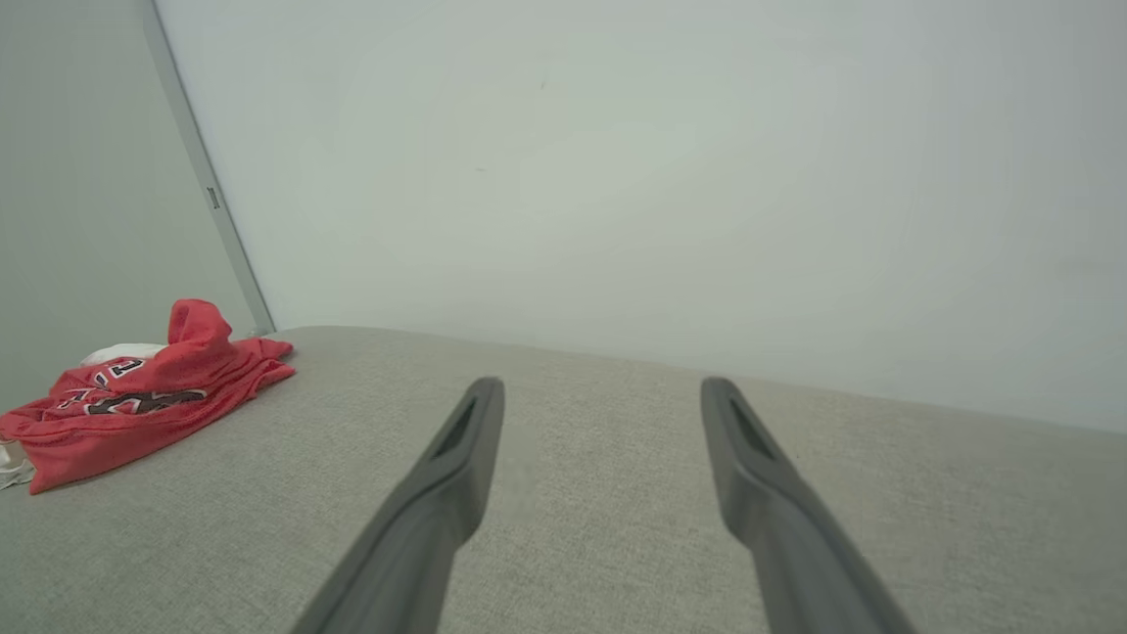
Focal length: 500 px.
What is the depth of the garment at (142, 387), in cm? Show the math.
Real span ≈ 7.8 cm
Edges: (124, 357), (173, 440)
Apparent span = √((173 - 124)² + (440 - 357)²) = 96 px
Distance = focal length · real span / apparent span = 500 · 7.8 / 96 = 40.6 cm
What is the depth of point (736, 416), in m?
0.094
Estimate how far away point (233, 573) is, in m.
0.263
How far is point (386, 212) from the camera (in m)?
0.770
